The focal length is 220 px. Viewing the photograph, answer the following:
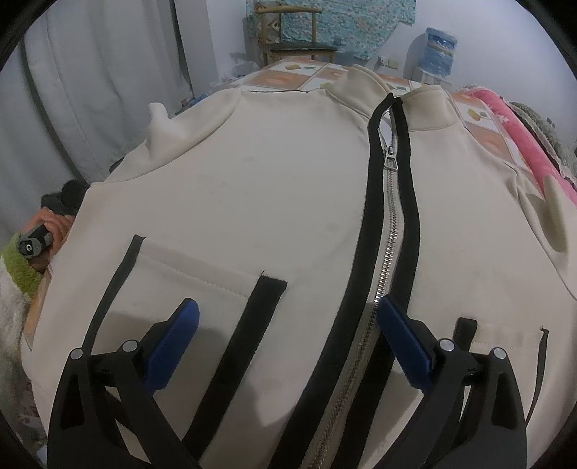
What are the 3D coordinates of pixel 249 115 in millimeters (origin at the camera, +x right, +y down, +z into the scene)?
(-42, -141, 227)

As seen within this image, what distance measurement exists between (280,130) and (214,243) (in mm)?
137

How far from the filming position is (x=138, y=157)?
0.637 ft

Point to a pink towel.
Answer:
(523, 144)

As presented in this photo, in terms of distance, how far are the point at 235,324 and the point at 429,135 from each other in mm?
267

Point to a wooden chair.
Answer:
(292, 36)

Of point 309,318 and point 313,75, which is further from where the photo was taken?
point 313,75

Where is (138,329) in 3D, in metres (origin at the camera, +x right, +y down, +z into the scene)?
(-0.090, 0.056, 0.106)

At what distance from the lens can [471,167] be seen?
181mm

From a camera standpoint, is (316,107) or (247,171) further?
(316,107)

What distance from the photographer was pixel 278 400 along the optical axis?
0.085 meters

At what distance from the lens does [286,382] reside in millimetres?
91

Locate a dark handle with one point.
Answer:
(34, 245)

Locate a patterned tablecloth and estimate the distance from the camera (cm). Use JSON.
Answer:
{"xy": [289, 78], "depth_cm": 32.9}

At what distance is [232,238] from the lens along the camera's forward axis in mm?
139

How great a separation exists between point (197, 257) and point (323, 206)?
91 mm

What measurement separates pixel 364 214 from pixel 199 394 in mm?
150

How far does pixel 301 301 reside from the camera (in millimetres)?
116

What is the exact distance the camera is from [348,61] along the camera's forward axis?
1.303m

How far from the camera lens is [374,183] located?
0.164m

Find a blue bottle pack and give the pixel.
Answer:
(438, 47)

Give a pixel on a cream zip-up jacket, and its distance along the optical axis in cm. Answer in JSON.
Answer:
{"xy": [274, 188], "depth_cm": 16.1}

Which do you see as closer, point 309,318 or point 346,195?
point 309,318
